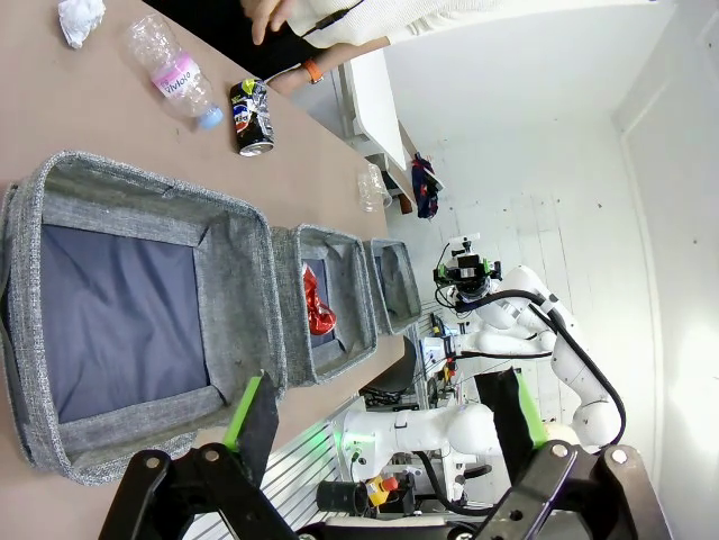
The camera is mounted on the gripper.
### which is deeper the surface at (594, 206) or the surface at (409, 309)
surface at (594, 206)

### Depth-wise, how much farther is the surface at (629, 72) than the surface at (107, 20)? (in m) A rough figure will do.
2.0

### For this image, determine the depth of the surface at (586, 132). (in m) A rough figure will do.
3.3

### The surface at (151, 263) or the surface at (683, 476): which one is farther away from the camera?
surface at (683, 476)

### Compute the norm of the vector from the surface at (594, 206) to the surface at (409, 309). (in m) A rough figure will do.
3.1

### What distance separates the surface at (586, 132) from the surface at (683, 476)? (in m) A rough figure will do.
3.3

